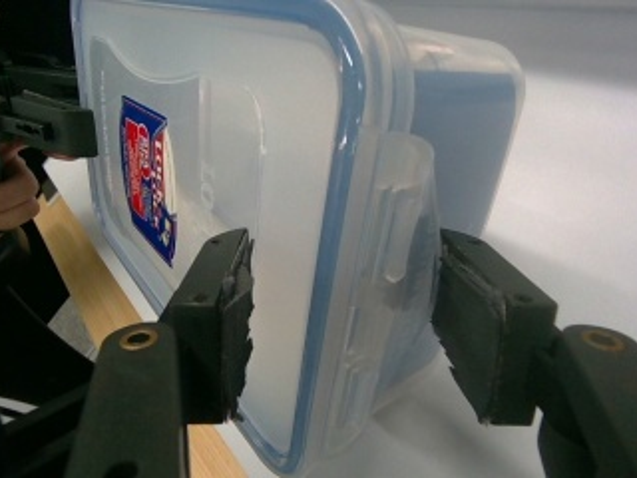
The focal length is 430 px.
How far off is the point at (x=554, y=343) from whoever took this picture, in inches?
about 2.7 in
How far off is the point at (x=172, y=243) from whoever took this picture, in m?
about 0.182 m
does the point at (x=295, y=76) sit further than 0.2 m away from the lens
no
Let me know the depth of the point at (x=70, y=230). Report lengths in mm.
about 404 mm
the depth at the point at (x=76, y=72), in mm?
about 227 mm
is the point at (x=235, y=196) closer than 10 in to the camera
yes
